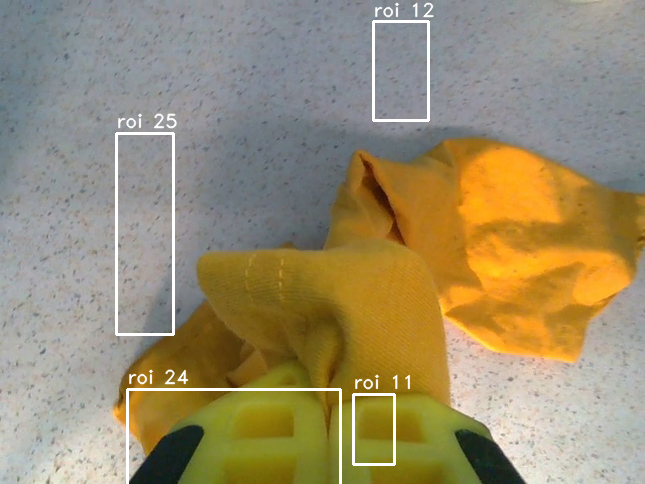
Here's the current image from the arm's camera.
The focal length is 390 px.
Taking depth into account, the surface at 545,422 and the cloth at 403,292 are 0.304 m apart.
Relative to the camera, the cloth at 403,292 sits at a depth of 0.079 m.
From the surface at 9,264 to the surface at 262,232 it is 0.177 m.
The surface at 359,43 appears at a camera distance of 0.339 m.
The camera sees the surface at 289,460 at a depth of 0.057 m.
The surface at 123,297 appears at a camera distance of 0.277 m.
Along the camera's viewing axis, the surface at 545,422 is 0.303 m out.
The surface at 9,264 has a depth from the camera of 0.271 m.
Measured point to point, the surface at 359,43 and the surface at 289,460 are 0.350 m apart.
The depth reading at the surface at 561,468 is 0.298 m.
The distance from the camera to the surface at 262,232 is 0.299 m.
